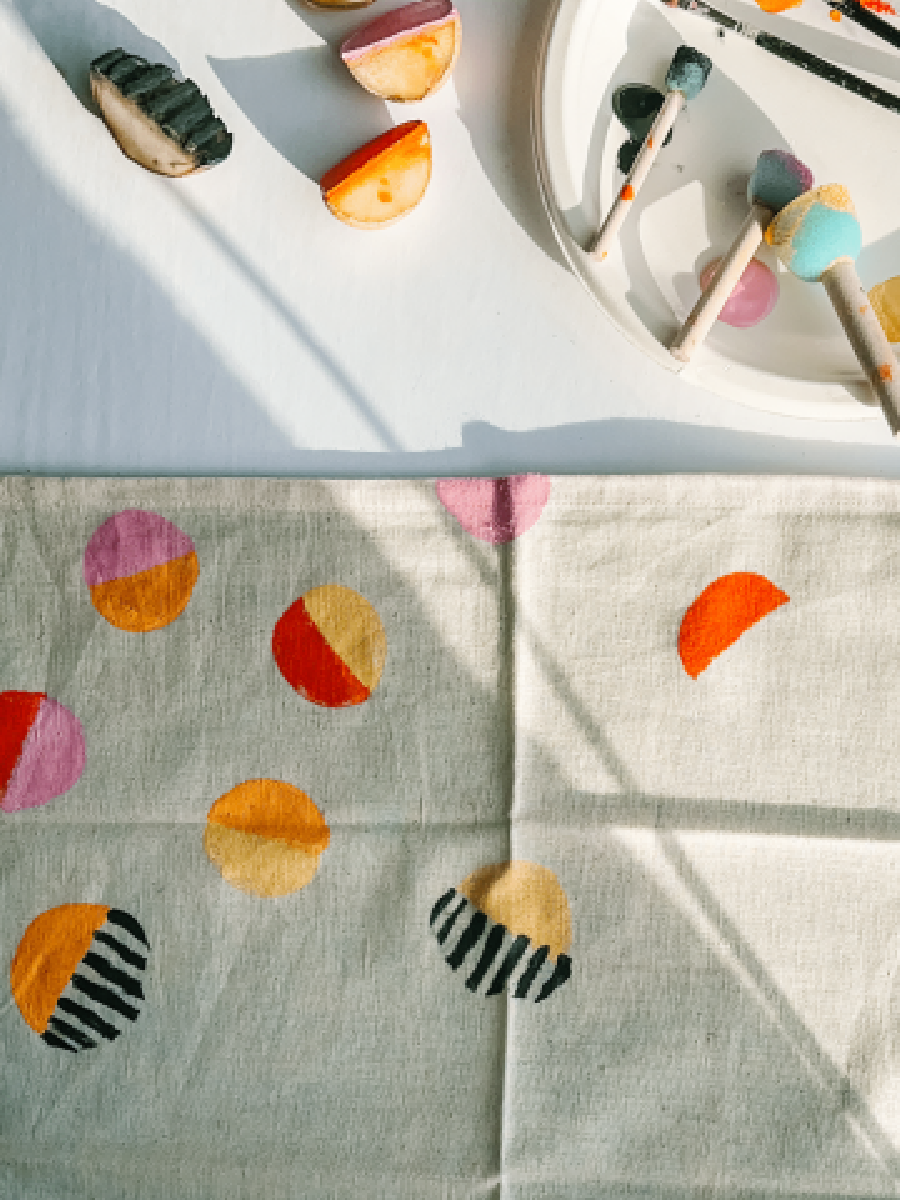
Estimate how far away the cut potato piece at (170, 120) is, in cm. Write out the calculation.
Opposite edges: (113, 50), (196, 171)
Real size parallel to the image plane ≈ 8.0 cm
Apparent size = √((196 - 113)² + (171 - 50)²) = 147 px
Focal length ≈ 1020 px
Depth = focal length · real size / apparent size = 1020 · 8.0 / 147 = 55.5 cm
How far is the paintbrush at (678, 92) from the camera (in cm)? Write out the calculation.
Opposite edges: (695, 48), (602, 260)
Real size parallel to the image plane ≈ 11.9 cm
Apparent size = √((695 - 602)² + (260 - 48)²) = 232 px
Depth = focal length · real size / apparent size = 1020 · 11.9 / 232 = 52.3 cm
